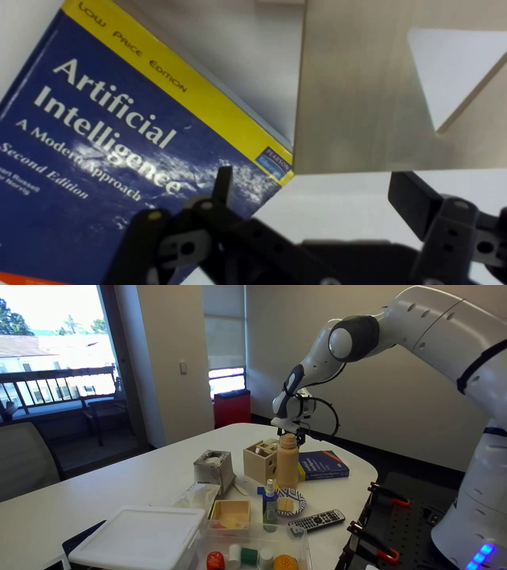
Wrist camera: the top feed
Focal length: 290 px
Input: distance from camera to the lid located at (356, 130)? Answer in millimeters. A rough figure will do. Reply in plain English.
Output: Looks like 127 mm.
Input: What distance separates the point at (159, 146) from the camera? Answer in millimeters. A rough figure will do. Reply in plain English.
Output: Maybe 196 mm.
Input: What's the range from the camera to the point at (403, 204)? Answer in millimeters. A rough figure will do. Reply in plain English.
Output: That's 143 mm.
